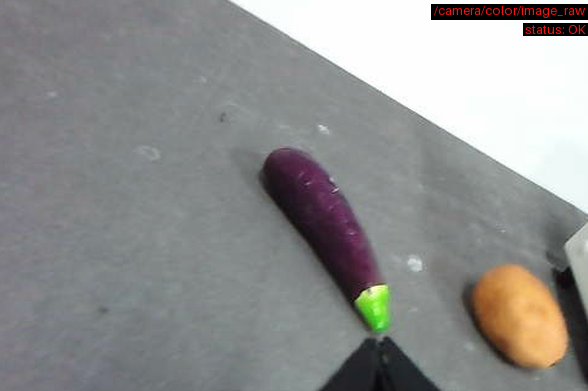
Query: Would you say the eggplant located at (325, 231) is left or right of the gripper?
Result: left
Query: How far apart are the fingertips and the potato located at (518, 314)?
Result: around 33.1 cm
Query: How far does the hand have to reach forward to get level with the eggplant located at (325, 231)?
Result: around 27.8 cm
